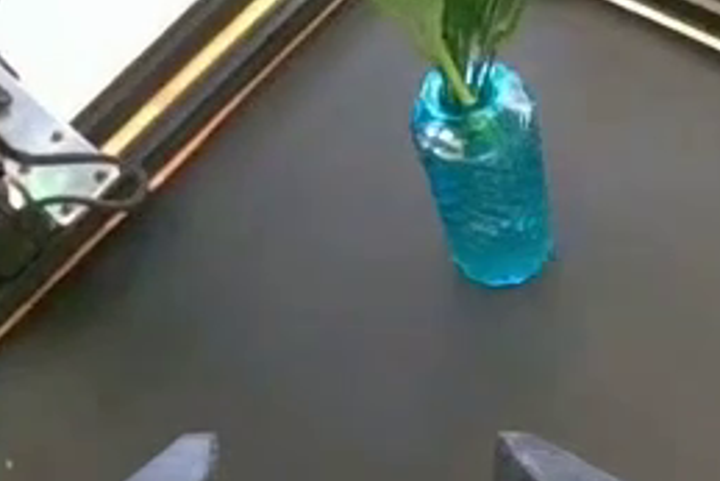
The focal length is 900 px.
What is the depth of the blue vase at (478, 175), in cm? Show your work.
Physical size: about 5.2 cm
Endpoints: (430, 183), (542, 166)
Size in the image = sqrt((542 - 430)^2 + (183 - 166)^2) = 113 px
Distance = focal length * physical size / size in the image = 900 * 5.2 / 113 = 41.4 cm
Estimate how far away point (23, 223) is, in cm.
55.4
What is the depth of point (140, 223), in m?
0.580
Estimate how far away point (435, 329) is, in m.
0.481
